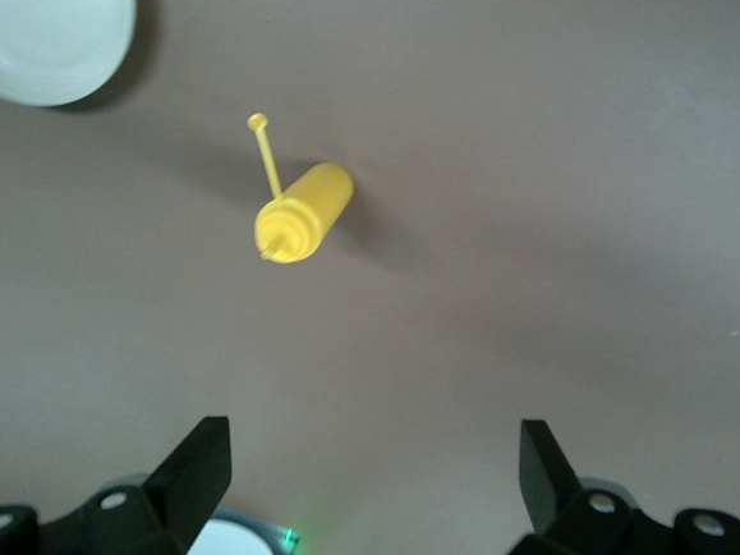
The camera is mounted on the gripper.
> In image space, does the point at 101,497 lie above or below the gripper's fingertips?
below
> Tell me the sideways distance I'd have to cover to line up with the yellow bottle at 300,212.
6.6 centimetres left
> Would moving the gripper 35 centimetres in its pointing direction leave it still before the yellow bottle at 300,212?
no
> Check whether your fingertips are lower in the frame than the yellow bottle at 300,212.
yes
